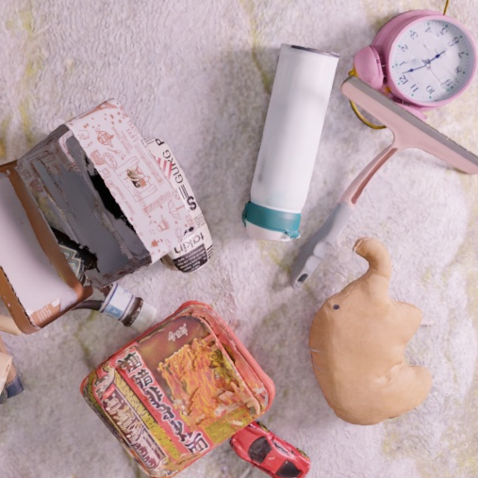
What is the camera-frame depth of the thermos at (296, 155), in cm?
98.8
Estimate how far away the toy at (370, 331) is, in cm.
101.7
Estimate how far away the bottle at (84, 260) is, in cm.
101.7
